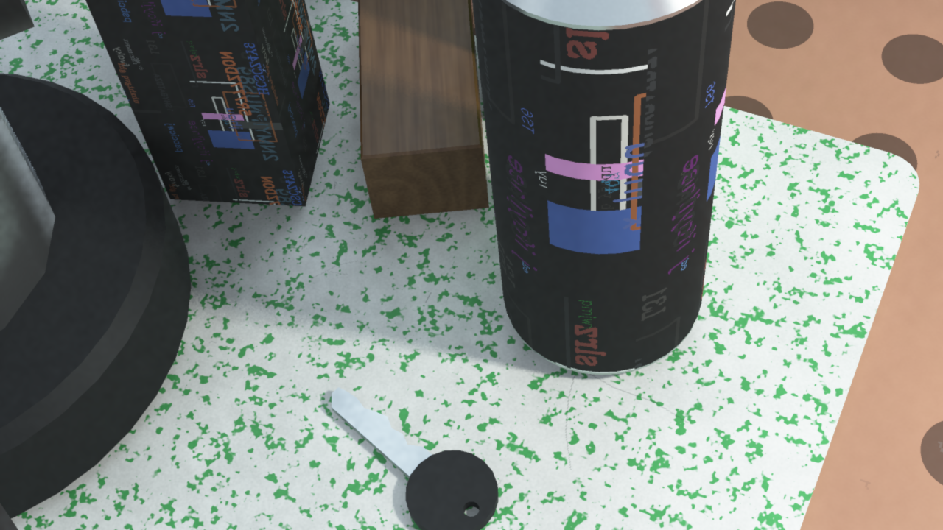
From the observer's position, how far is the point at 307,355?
0.365 metres

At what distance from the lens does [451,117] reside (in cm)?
37.1

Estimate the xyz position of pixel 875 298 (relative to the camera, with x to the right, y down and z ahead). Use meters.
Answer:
(0.107, 0.009, 0.361)

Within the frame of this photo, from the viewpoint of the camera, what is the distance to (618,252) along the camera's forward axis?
1.000 feet

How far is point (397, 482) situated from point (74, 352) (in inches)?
3.36

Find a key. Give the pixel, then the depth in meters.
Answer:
(427, 473), 0.339 meters

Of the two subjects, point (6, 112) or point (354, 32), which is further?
point (354, 32)

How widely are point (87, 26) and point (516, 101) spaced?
0.220 meters

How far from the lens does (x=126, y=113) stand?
420 mm

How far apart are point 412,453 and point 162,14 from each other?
4.92 inches

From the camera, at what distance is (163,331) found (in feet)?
1.155

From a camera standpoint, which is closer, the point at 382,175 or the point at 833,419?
the point at 833,419

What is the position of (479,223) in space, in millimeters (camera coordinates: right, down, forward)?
(2, -12, 385)

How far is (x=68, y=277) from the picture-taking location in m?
0.342

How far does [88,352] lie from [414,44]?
0.128 m

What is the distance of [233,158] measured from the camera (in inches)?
14.88

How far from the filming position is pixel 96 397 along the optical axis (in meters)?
0.332
